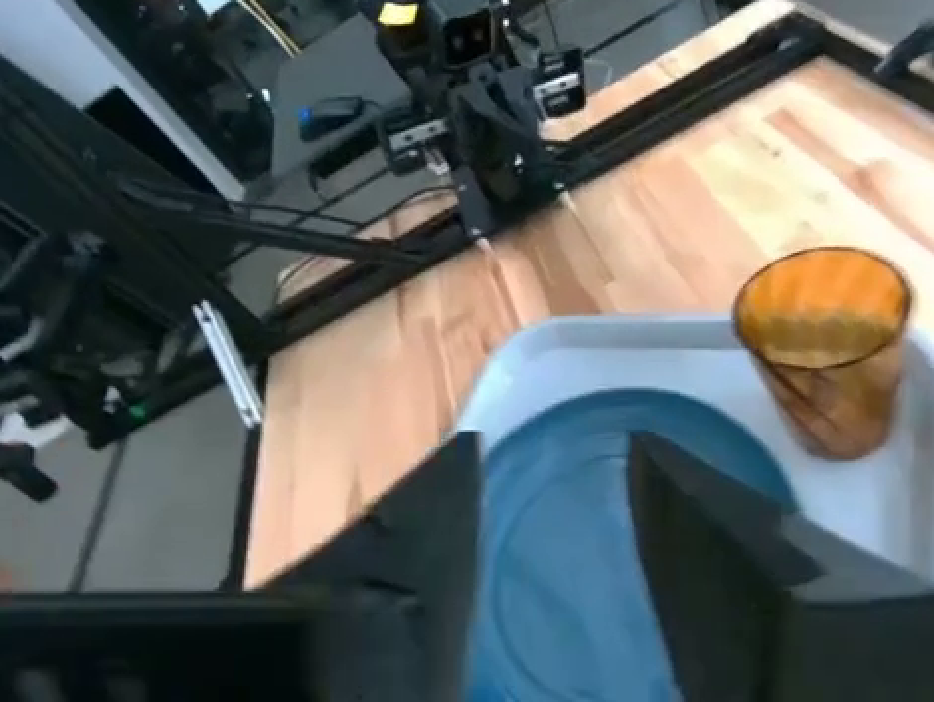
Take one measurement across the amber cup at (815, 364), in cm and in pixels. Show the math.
True span ≈ 12.3 cm
Opposite edges: (804, 446), (831, 247)
Apparent span = sqrt((831 - 804)^2 + (446 - 247)^2) = 201 px
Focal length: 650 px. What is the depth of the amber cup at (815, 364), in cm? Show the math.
Distance from the camera = focal length * true span / apparent span = 650 * 12.3 / 201 = 39.8 cm
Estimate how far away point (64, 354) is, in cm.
79.3
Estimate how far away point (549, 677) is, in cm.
40.5
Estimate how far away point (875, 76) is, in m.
0.610
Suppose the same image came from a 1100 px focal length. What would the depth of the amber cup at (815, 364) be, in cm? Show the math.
Distance from the camera = focal length * true span / apparent span = 1100 * 12.3 / 201 = 67.3 cm
